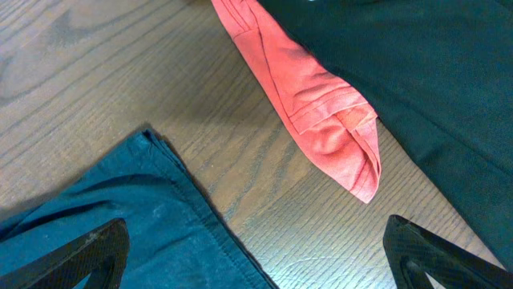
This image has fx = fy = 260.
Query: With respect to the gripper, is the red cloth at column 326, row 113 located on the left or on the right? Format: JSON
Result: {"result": "right"}
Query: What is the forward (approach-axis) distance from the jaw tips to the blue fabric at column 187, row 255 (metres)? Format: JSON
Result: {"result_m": 0.093}
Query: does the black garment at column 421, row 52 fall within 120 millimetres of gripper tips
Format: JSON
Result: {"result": false}
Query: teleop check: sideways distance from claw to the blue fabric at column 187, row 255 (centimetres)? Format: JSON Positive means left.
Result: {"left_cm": 5.8}
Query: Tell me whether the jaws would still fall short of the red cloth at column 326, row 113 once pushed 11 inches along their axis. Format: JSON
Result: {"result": false}
